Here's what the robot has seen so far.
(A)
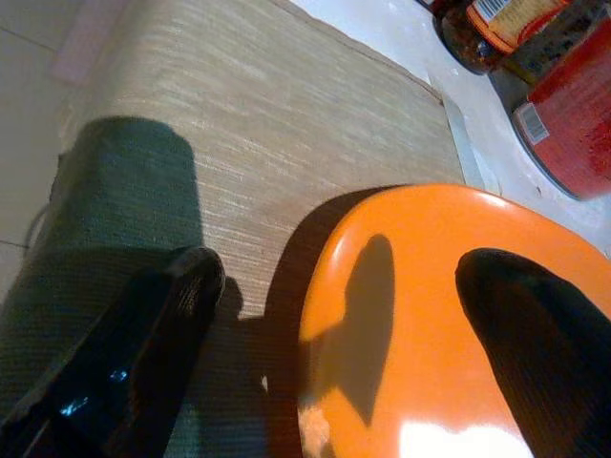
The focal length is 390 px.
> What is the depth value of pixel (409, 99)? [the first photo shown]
23.1 cm
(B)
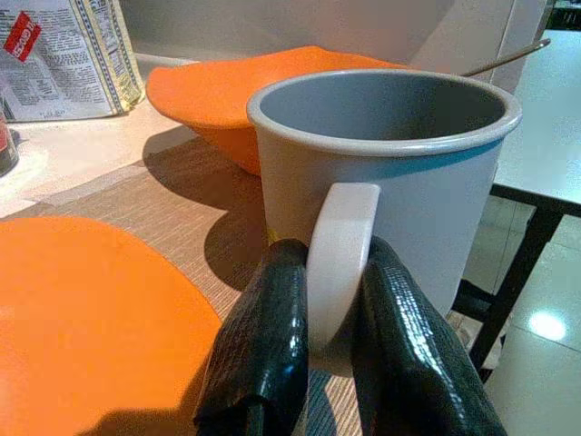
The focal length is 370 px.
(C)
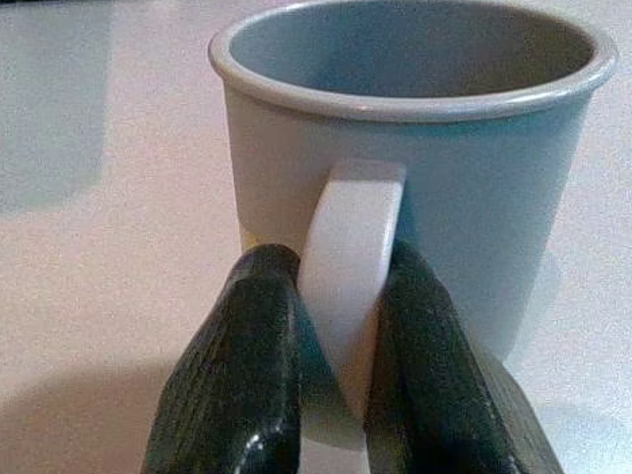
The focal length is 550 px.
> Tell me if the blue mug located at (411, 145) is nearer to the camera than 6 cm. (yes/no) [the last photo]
No
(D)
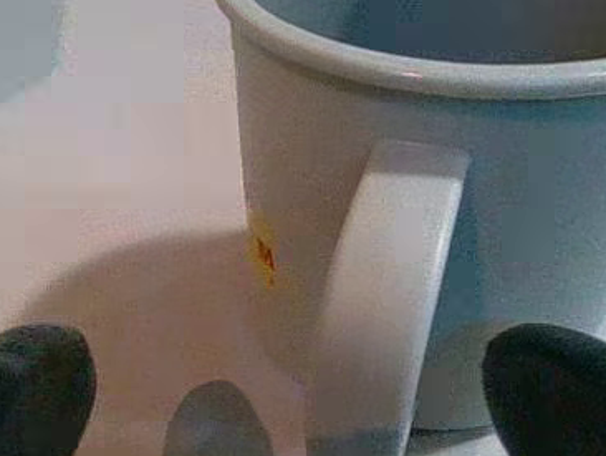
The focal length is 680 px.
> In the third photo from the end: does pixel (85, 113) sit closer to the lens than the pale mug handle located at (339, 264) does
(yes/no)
No
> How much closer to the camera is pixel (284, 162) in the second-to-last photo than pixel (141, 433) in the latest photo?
3.8 cm
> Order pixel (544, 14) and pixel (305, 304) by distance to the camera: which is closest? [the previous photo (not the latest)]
Pixel (305, 304)
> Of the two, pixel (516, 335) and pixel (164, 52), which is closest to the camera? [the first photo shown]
Pixel (516, 335)
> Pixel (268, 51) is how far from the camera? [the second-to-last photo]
14.5 cm
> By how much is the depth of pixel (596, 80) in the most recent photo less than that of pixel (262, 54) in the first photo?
8.3 cm
